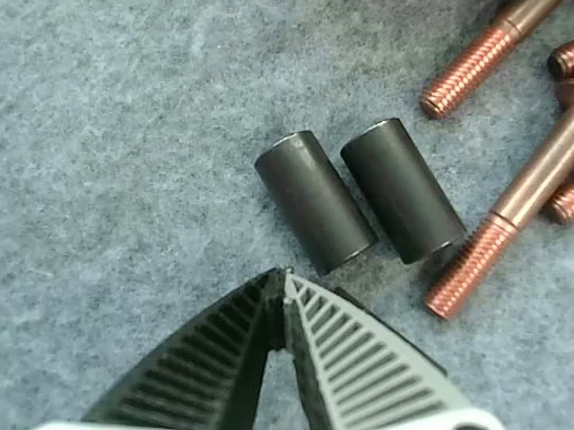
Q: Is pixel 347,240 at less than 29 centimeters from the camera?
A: yep
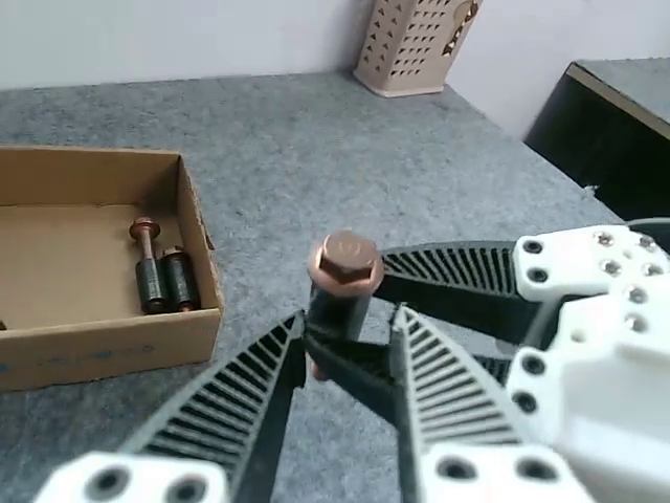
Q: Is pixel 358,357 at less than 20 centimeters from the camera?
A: yep
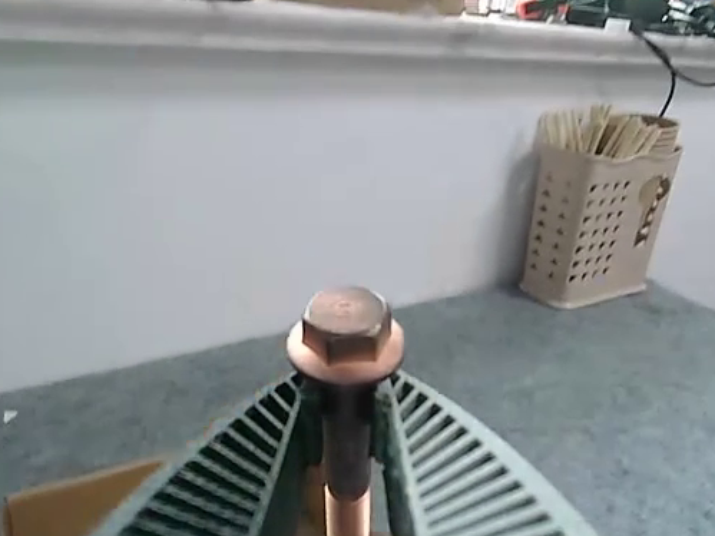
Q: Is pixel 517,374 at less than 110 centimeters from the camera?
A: yep
